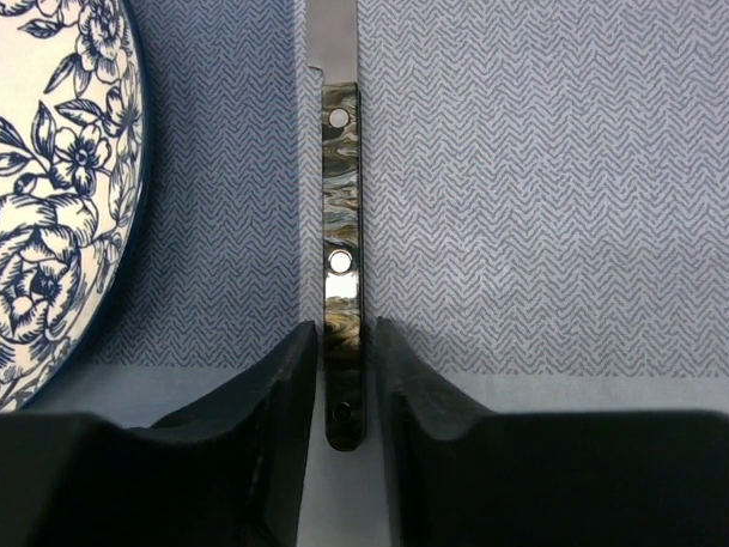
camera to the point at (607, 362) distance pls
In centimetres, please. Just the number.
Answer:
13.7
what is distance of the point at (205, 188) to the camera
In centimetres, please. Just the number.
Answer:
15.5
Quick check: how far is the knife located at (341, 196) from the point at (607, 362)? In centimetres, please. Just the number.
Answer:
9.2
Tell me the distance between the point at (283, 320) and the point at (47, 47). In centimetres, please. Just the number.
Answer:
12.8
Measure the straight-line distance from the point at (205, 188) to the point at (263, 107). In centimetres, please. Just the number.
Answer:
3.3
